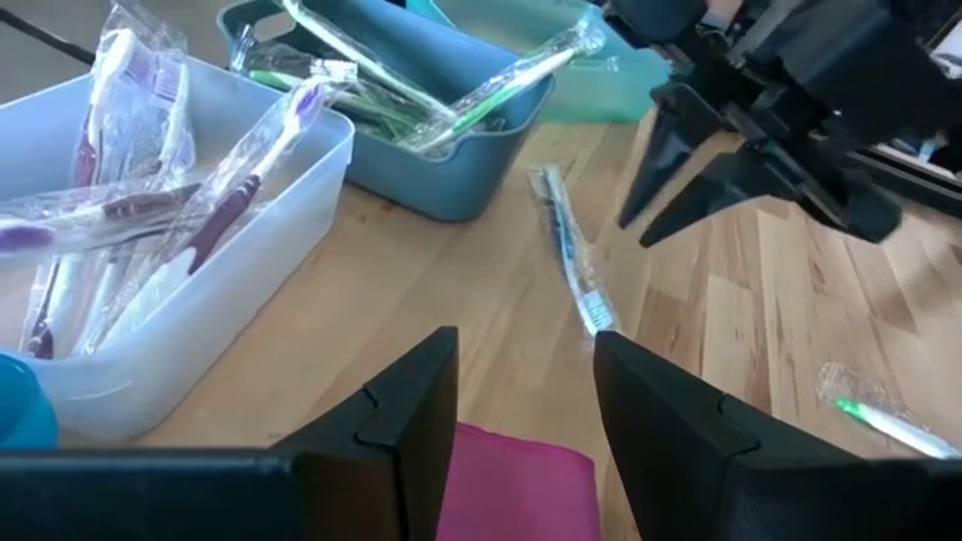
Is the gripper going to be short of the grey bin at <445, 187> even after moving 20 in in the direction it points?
no
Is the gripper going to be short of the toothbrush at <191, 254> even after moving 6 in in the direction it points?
no
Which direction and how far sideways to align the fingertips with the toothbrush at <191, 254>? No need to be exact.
0.14 m to the left
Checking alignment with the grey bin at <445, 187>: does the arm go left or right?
left
